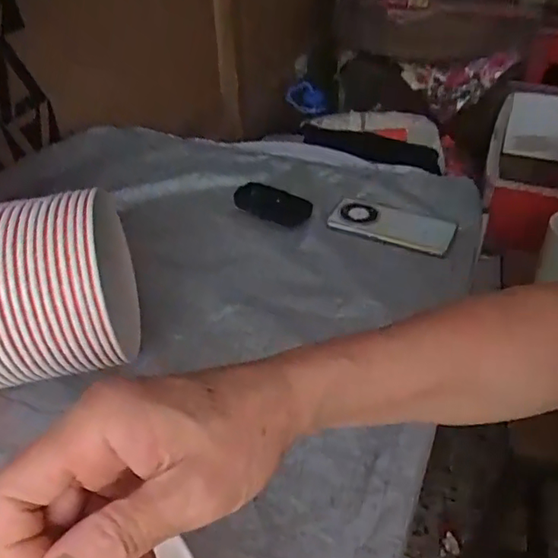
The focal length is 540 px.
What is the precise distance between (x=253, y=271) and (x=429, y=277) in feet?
0.68

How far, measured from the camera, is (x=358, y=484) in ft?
1.48

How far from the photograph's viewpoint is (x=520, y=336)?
1.051 ft

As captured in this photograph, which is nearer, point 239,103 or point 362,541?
point 362,541

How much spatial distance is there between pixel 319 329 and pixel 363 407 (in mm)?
306

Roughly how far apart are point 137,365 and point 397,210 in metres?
0.41

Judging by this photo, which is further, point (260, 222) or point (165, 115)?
point (165, 115)

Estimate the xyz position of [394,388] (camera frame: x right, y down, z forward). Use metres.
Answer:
(0.060, 0.056, 0.279)

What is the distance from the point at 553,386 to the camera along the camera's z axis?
1.093 ft

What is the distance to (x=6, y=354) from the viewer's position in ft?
1.51

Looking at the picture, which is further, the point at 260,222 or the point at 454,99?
the point at 454,99

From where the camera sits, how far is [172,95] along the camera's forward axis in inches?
51.03

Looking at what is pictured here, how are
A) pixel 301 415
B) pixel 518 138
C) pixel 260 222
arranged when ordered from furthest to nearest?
pixel 518 138 > pixel 260 222 > pixel 301 415

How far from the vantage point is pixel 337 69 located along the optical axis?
1578 mm

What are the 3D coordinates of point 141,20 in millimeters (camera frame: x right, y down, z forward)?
(-287, -539, 1132)

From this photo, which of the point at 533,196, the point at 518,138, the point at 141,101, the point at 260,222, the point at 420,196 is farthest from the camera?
the point at 518,138

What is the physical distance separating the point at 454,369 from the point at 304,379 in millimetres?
100

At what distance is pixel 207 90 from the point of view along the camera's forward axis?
1234 millimetres

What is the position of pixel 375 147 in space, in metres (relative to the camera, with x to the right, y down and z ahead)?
(0.214, -0.291, 1.200)

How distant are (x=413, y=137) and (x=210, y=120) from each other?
1.579ft

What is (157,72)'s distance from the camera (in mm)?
1270

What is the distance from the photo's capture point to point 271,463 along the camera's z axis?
0.22m

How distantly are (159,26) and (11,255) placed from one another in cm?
85.3
